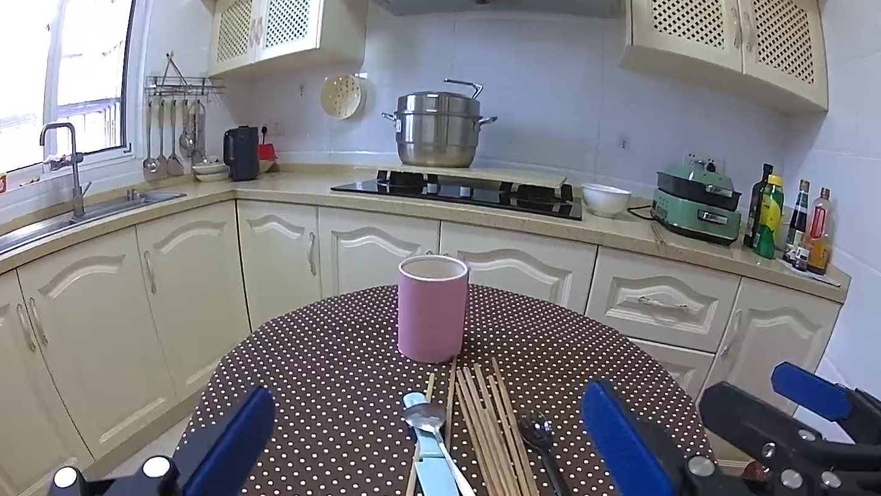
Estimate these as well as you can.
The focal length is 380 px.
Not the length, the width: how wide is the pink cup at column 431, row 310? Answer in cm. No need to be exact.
Close to 8 cm.

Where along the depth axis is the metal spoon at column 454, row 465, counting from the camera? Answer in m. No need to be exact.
Roughly 0.28 m.

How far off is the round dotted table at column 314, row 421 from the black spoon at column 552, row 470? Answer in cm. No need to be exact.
It's about 22 cm.

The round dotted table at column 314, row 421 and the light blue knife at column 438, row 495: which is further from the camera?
It would be the round dotted table.

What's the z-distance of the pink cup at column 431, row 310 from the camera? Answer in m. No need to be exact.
About 0.42 m.

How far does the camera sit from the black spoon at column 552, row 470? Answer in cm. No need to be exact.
Depth: 28 cm.

